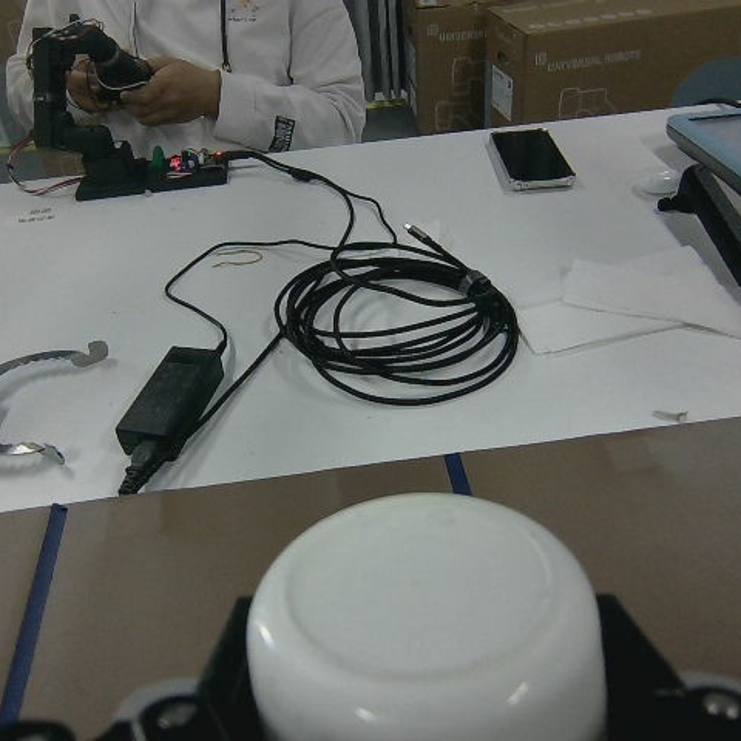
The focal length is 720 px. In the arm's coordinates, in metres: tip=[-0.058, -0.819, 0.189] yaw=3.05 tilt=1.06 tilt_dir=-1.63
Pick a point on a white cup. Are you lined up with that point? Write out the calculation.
White cup: pixel (420, 616)
Spot straight below the gripper: (423, 628)
Offset right in the picture ≈ 0.000 m
Offset up in the picture ≈ -0.028 m
Picture right, in the arm's axes = (cos(yaw), sin(yaw)) = (cos(3.05), sin(3.05)) = (-0.996, 0.091)
Picture up, in the arm's axes = (-sin(yaw), cos(yaw)) = (-0.091, -0.996)
Move = offset right × picture right + offset up × picture up = 0.000 × (-0.996, 0.091) + (-0.028) × (-0.091, -0.996) = (0.003, 0.028) m
New position = tip + move = (-0.058, -0.819) + (0.003, 0.028) = (-0.055, -0.791) m
Distance to move = √(0.003² + 0.028²) = 0.028 m
Lined up (within 0.02 m)? 0.028 ≥ 0.02, so no
